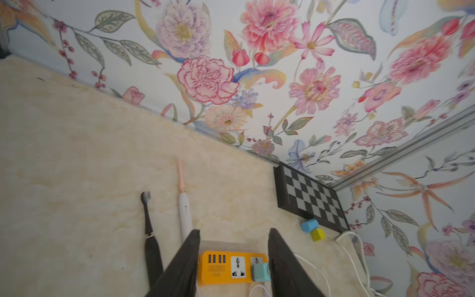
If the wrist camera were rolled a half turn about its viewing axis before the shot, which side of the orange power strip at pixel (x=223, y=267) would the handle at pixel (x=149, y=230) appear on, right or left?
(a) left
(b) right
b
If the black electric toothbrush at pixel (x=152, y=250) were pushed to the right in the image, would it end up nearer the photo's centre?
(a) no
(b) yes
b
Which edge of the black electric toothbrush at pixel (x=152, y=250), left or right as the camera sees it, should a person grab to hold it at the end farthest from the gripper?
(a) right
(b) left
b
If a printed copy of the photo were rotated by 180 degrees once, where would the handle at pixel (x=149, y=230) be, left or right?
(a) left
(b) right
b
Cutting away the image from the top down, is the black electric toothbrush at pixel (x=152, y=250) gone before the white toothbrush at pixel (x=183, y=202)?
(a) yes
(b) no
b
A graduated filter darkens the photo progressively toward its top edge. Which of the white toothbrush at pixel (x=183, y=202) or the black electric toothbrush at pixel (x=152, y=250) gets darkened more?
(a) the white toothbrush
(b) the black electric toothbrush
a
